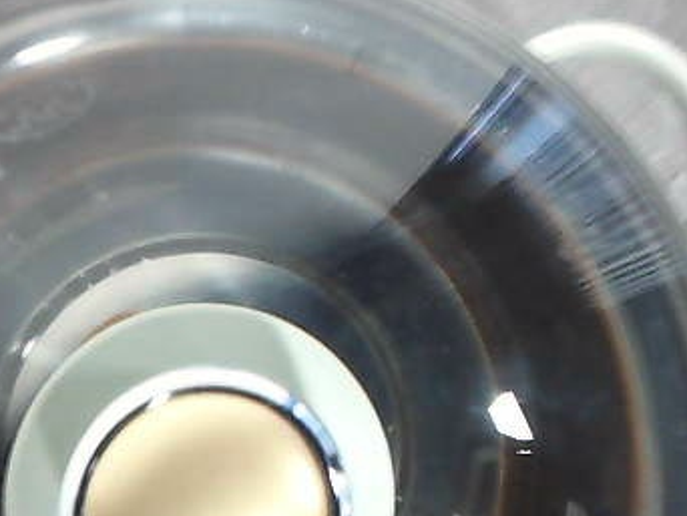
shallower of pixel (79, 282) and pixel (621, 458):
pixel (621, 458)
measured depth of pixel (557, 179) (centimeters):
23
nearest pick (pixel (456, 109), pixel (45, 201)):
pixel (456, 109)
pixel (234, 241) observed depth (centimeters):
30
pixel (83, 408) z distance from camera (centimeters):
15
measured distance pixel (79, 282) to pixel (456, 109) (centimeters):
13
